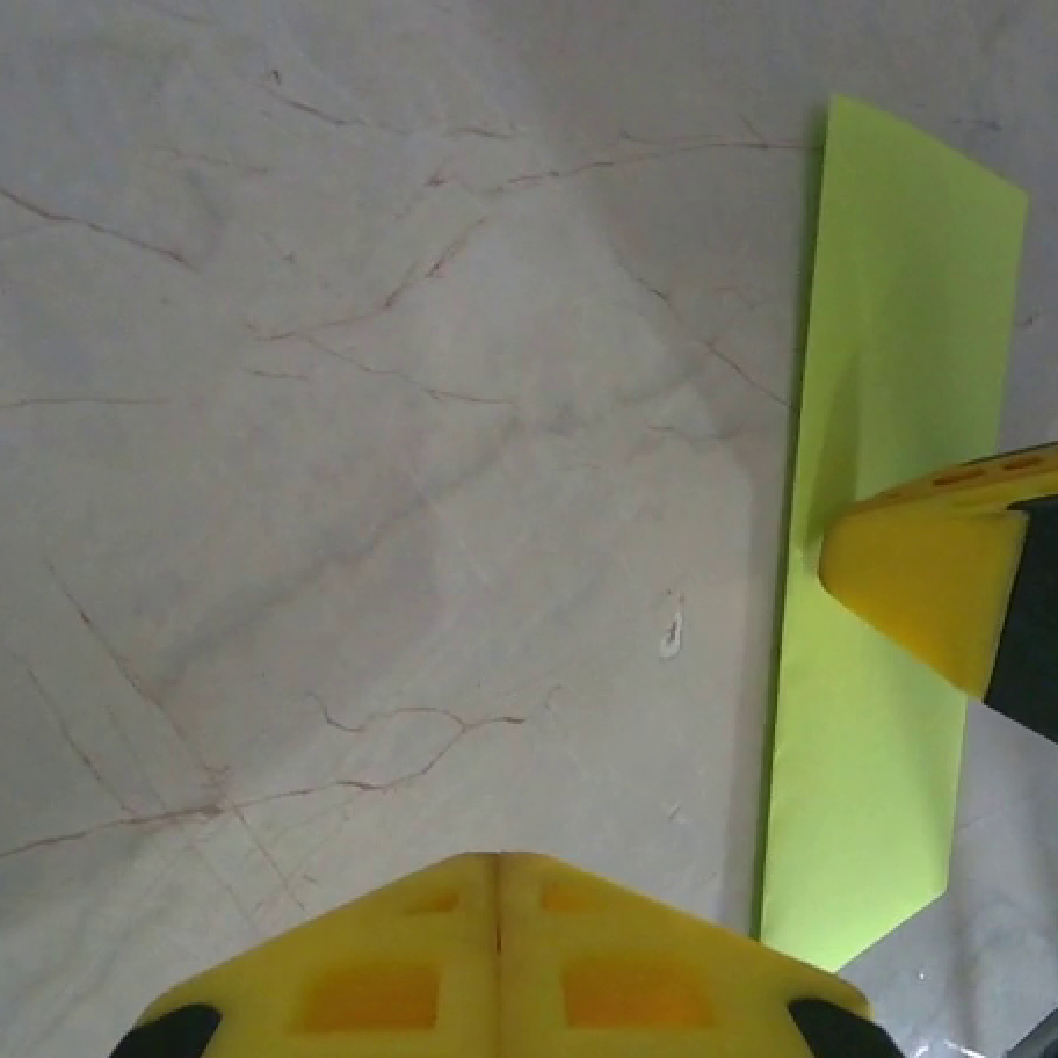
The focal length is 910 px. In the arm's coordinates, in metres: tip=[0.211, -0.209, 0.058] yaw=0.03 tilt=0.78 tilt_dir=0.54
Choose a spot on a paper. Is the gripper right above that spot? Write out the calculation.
Paper: at (908, 328)
Where the gripper would land: (299, 796)
Offset right in the image ≈ 0.153 m
Offset up in the image ≈ 0.075 m
Image right, in the arm's axes = (cos(yaw), sin(yaw)) = (cos(0.03), sin(0.03)) = (1.000, 0.030)
Image up, in the arm's axes = (-sin(yaw), cos(yaw)) = (-0.030, 1.000)
Move = offset right · image right + offset up · image up = 0.153 · (1.000, 0.030) + 0.075 · (-0.030, 1.000) = (0.151, 0.080) m
New position = tip + move = (0.211, -0.209) + (0.151, 0.080) = (0.362, -0.129) m
Length of the move = √(0.151² + 0.080²) = 0.171 m
Lined up (within 0.02 m)? 0.171 ≥ 0.02, so no
